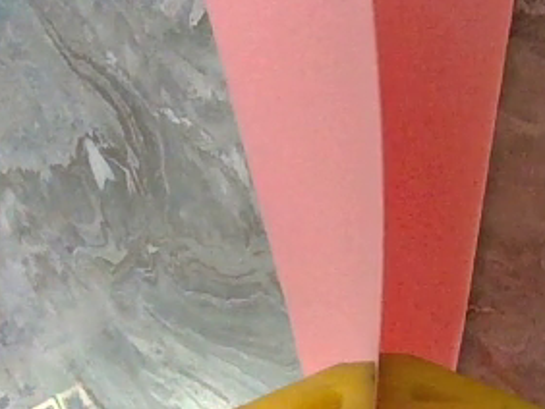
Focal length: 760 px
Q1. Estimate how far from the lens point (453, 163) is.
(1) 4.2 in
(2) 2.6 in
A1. (1) 4.2 in

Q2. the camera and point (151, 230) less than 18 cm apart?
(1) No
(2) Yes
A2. (1) No

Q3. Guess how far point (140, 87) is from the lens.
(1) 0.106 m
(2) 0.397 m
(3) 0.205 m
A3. (3) 0.205 m

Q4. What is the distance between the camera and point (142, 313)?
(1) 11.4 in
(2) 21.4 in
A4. (1) 11.4 in

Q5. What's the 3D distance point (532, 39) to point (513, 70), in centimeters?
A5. 0.6 cm.

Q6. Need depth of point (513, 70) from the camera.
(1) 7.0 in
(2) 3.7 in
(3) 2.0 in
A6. (2) 3.7 in

